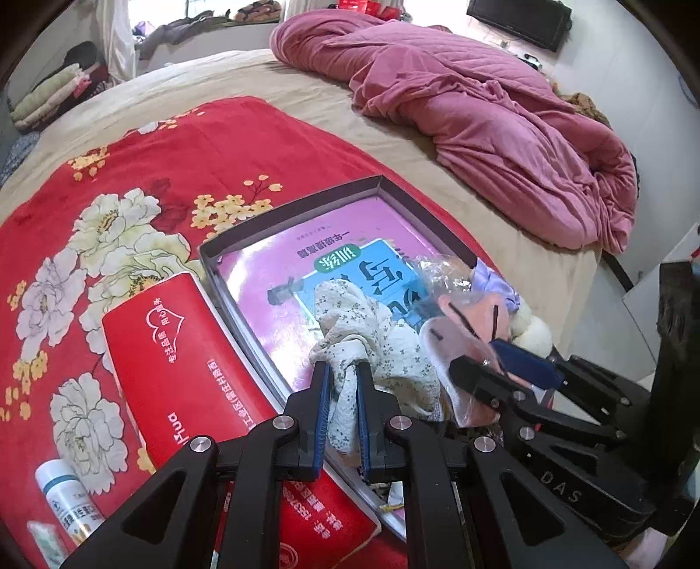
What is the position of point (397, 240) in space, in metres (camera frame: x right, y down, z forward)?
(0.057, -0.064, 0.286)

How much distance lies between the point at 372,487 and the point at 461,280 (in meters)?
0.17

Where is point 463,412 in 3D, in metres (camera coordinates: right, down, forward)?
(0.070, 0.067, 0.140)

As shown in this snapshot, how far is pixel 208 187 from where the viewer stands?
0.972ft

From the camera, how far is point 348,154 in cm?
36.5

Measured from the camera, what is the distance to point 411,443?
0.07 metres

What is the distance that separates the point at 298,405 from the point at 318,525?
2.40 inches

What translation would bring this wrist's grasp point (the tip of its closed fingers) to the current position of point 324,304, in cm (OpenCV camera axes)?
(-1.1, -3.2, 1.6)

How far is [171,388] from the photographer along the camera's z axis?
10.4 cm

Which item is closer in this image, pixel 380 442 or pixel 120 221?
pixel 380 442

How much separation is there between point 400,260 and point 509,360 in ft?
0.51

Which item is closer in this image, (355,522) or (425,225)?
(355,522)

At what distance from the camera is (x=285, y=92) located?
53.1cm

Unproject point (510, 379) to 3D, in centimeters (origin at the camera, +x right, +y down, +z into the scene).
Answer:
(8.4, 4.1, 11.5)

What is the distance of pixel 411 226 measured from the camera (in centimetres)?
30.1

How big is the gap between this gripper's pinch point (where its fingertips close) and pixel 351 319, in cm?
2.5

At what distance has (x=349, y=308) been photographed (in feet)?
0.47

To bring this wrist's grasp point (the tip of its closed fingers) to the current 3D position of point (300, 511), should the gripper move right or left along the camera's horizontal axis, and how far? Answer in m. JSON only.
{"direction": "left", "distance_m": 0.019}

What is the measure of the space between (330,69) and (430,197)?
0.62 metres

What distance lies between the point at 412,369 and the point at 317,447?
76mm

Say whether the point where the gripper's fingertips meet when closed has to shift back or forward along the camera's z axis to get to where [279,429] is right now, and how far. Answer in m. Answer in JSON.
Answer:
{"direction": "back", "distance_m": 0.057}

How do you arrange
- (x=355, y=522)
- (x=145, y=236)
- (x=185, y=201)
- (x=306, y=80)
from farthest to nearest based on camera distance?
(x=306, y=80)
(x=185, y=201)
(x=145, y=236)
(x=355, y=522)

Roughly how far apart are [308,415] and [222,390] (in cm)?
5.3

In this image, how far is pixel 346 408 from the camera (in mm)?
104

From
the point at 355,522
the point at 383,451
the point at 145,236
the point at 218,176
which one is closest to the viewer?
the point at 383,451

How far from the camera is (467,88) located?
13.36 inches
